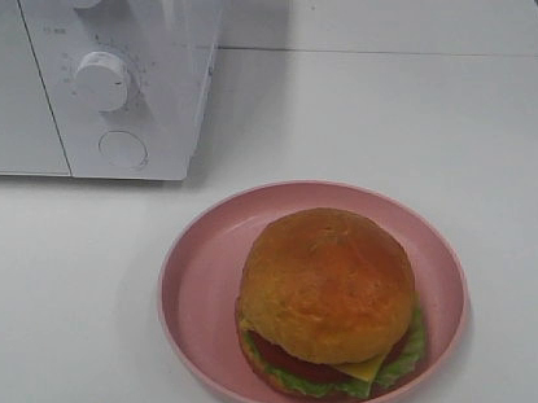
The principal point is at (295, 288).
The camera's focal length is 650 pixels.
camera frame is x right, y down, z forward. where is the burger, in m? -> (0.017, 0.014, 0.343)
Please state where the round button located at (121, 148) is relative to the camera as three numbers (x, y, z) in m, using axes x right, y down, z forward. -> (-0.135, -0.108, 0.502)
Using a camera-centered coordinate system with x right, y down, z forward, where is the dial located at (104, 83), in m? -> (-0.129, -0.138, 0.439)
